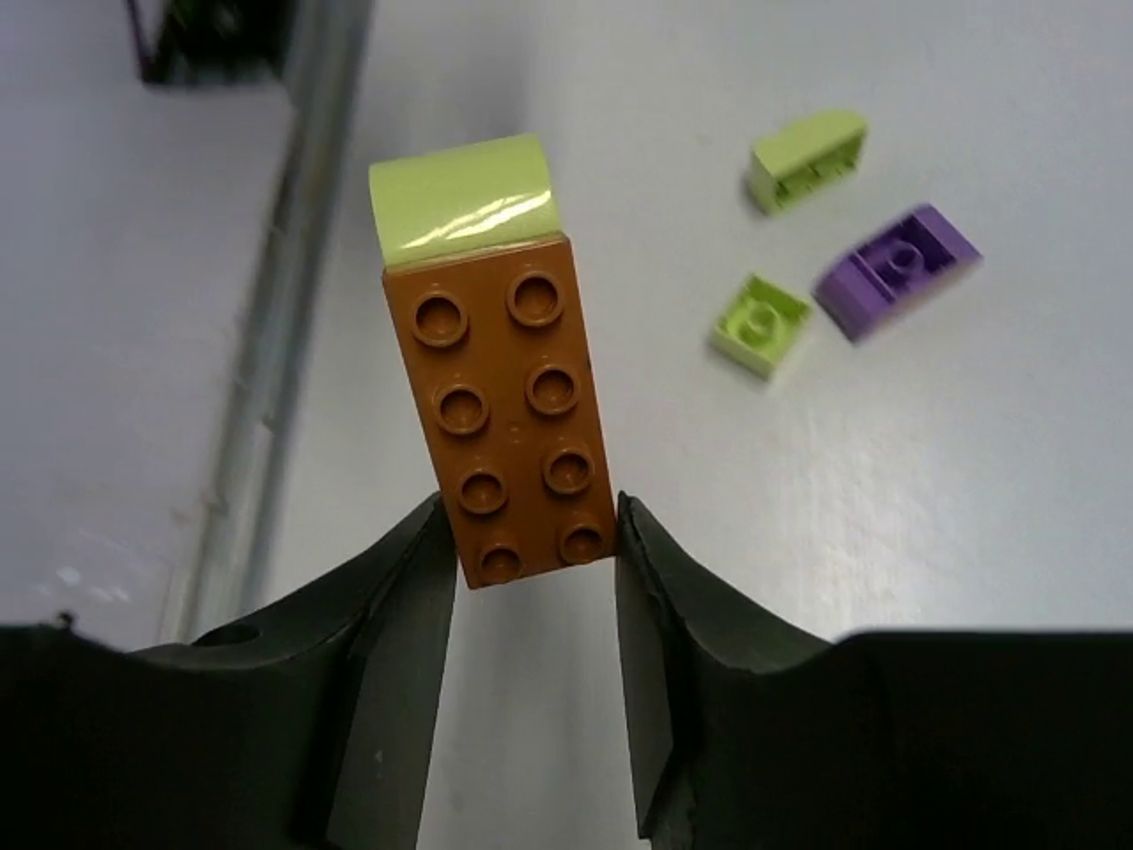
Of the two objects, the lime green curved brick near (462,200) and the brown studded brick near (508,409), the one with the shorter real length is the lime green curved brick.
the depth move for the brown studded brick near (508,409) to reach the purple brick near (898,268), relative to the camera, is farther
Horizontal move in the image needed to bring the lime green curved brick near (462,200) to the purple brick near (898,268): right.
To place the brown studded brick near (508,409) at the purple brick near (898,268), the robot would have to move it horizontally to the right in the image.
